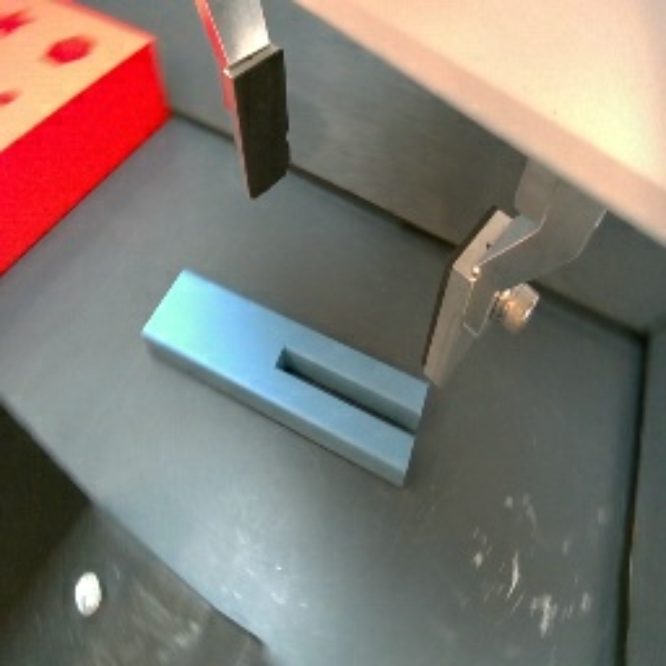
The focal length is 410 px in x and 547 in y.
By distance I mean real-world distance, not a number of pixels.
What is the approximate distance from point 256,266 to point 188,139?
5.00 inches

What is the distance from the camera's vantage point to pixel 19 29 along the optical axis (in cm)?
31.1

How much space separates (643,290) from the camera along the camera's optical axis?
22.5 centimetres

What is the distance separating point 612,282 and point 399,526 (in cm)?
16.4

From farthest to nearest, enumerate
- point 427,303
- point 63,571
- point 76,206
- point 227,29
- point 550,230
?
1. point 76,206
2. point 427,303
3. point 63,571
4. point 227,29
5. point 550,230

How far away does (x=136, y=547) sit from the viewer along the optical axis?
17.7cm

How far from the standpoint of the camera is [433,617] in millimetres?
170

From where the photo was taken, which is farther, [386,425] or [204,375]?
[204,375]

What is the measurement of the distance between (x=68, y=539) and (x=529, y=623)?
200mm

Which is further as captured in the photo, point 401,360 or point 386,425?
point 401,360

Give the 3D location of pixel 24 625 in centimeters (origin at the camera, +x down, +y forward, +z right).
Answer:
(8.8, 16.2, -12.1)

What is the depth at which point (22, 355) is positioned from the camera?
0.760ft

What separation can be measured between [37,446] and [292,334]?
0.386ft

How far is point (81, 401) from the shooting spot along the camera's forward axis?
21.8cm

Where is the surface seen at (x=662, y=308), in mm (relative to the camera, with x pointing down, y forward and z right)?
(-10, 223, 187)

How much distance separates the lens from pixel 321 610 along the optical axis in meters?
0.172

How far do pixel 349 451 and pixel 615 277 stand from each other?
0.171 m

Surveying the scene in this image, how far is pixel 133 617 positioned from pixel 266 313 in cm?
12.2

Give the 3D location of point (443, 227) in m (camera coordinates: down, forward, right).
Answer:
(-0.052, 0.264, 0.077)

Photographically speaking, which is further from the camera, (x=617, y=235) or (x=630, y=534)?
(x=617, y=235)

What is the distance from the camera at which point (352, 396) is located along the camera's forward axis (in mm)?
214

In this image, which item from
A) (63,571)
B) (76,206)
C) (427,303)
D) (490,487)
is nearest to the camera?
(63,571)

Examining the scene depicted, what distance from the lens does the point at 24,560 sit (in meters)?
0.160
